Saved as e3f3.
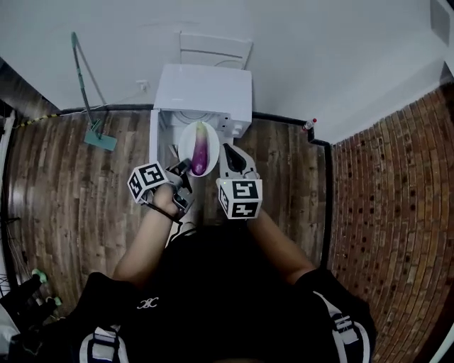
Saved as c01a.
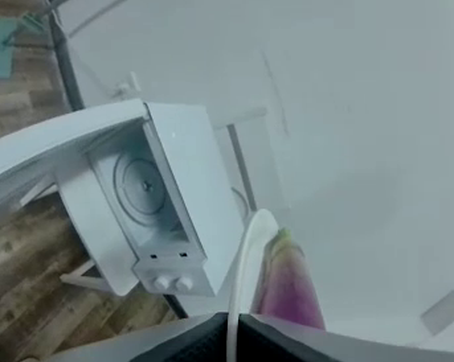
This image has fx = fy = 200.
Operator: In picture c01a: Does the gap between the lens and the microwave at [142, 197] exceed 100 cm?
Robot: No.
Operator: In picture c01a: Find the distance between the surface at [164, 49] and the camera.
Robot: The depth of the surface at [164, 49] is 65.3 cm.
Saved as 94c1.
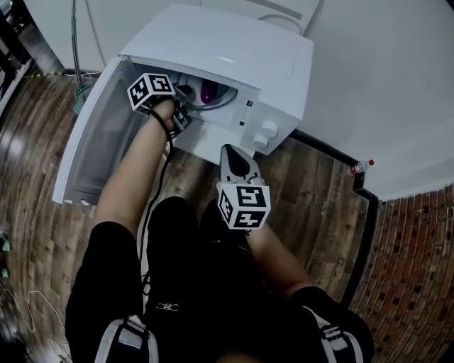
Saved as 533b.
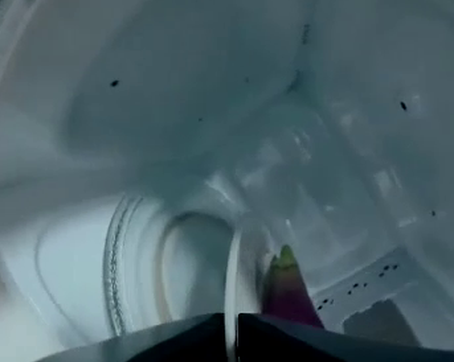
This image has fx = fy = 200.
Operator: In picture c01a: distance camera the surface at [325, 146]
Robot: Relative to the camera, the surface at [325, 146] sits at a depth of 60.2 cm.
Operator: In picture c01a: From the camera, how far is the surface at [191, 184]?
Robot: The depth of the surface at [191, 184] is 43.9 cm.
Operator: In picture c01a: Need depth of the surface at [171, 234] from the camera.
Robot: The camera is separated from the surface at [171, 234] by 52.3 cm.
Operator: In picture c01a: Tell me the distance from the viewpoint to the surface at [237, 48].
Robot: Measured from the camera, the surface at [237, 48] is 59.3 cm away.
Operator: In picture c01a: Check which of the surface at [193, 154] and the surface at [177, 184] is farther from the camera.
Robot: Of the two, the surface at [193, 154] and the surface at [177, 184], the farther is the surface at [193, 154].
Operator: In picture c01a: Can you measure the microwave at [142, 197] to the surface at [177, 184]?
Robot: Measured point to point, the microwave at [142, 197] and the surface at [177, 184] are 23.2 cm apart.
